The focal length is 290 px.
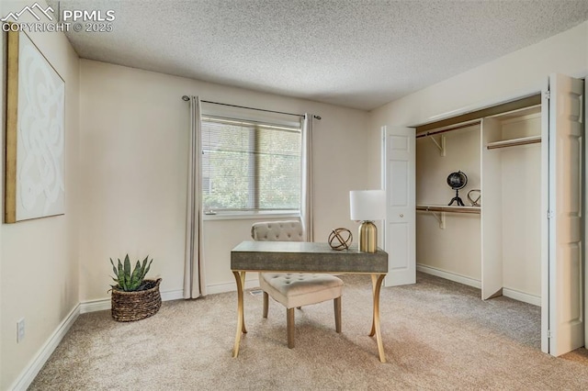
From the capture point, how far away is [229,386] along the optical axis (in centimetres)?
179

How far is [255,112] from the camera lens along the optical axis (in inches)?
153

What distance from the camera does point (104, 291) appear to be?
3068mm

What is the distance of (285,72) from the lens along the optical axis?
3.31 meters

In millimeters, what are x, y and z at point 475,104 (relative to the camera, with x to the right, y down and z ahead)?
(1963, -989, 3146)

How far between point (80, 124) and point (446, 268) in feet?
16.5

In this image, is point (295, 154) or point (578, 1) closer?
point (578, 1)

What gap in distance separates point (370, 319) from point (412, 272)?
5.08ft

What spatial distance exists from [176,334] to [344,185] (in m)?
3.03

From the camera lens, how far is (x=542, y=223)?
2.24 m

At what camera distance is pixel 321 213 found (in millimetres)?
4359

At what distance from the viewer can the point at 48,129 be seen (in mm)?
2119

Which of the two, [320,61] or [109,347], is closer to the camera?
[109,347]

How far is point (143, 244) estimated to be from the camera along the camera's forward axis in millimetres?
3244

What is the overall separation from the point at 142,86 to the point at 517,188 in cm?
450

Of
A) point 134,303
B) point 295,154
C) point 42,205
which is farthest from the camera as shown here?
point 295,154

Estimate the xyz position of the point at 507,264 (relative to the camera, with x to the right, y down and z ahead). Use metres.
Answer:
(2.61, 0.85, 3.56)

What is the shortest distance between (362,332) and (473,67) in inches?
118

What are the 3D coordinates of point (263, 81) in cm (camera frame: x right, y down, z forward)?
(-38, -140, 357)

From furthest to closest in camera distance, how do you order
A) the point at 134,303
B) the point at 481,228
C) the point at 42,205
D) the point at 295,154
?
the point at 295,154 > the point at 481,228 > the point at 134,303 > the point at 42,205

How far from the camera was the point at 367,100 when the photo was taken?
14.1 ft

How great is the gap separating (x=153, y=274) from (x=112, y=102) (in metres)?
1.94

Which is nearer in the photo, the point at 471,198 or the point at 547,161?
the point at 547,161
